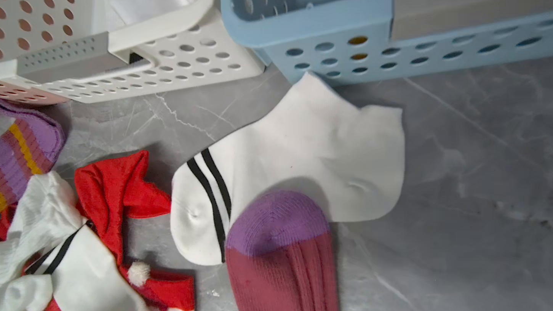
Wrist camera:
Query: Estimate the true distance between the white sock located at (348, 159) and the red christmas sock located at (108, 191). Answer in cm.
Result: Around 19.7 cm
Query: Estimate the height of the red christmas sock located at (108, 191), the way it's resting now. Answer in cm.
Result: Around 2.6 cm
